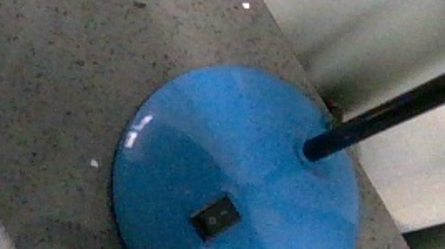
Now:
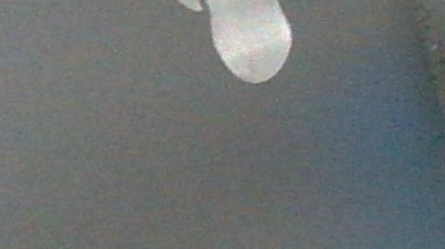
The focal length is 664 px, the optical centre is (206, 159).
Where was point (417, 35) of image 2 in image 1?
out of view
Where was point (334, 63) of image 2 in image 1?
out of view
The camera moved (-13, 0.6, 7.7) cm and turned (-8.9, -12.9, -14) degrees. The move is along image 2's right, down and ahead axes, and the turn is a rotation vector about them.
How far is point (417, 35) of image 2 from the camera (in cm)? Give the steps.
In image 1: out of view, so can't triangulate
Estimated depth ≈ 21.8 cm
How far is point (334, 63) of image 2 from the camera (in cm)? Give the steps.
In image 1: out of view, so can't triangulate
Estimated depth ≈ 20.7 cm
